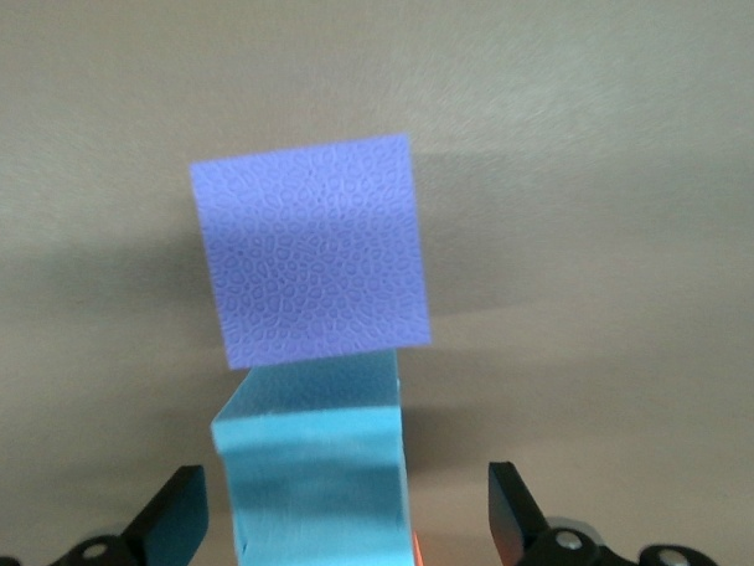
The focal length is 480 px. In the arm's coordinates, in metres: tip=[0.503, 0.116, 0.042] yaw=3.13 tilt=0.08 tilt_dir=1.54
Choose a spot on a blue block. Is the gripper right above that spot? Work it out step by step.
Blue block: at (316, 498)
Where the gripper would land: (348, 474)
Offset right in the image ≈ -0.006 m
Offset up in the image ≈ 0.016 m, ignoring height (the point only appears below the landing spot because of the viewpoint)
Image right, in the arm's axes = (cos(yaw), sin(yaw)) = (cos(3.13), sin(3.13)) = (-1.000, 0.012)
Image up, in the arm's axes = (-sin(yaw), cos(yaw)) = (-0.012, -1.000)
Move = offset right · image right + offset up · image up = -0.006 · (-1.000, 0.012) + 0.016 · (-0.012, -1.000) = (0.006, -0.016) m
New position = tip + move = (0.503, 0.116) + (0.006, -0.016) = (0.509, 0.100) m
Length of the move = √(0.006² + (-0.016)²) = 0.017 m
Lined up (within 0.02 m)? 0.017 < 0.02, so yes
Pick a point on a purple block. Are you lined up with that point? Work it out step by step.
Purple block: at (309, 252)
Where the gripper would land: (348, 474)
Offset right in the image ≈ -0.008 m
Offset up in the image ≈ 0.078 m
Image right, in the arm's axes = (cos(yaw), sin(yaw)) = (cos(3.13), sin(3.13)) = (-1.000, 0.012)
Image up, in the arm's axes = (-sin(yaw), cos(yaw)) = (-0.012, -1.000)
Move = offset right · image right + offset up · image up = -0.008 · (-1.000, 0.012) + 0.078 · (-0.012, -1.000) = (0.007, -0.078) m
New position = tip + move = (0.503, 0.116) + (0.007, -0.078) = (0.510, 0.038) m
Length of the move = √(0.007² + (-0.078)²) = 0.078 m
Lined up (within 0.02 m)? 0.078 ≥ 0.02, so no
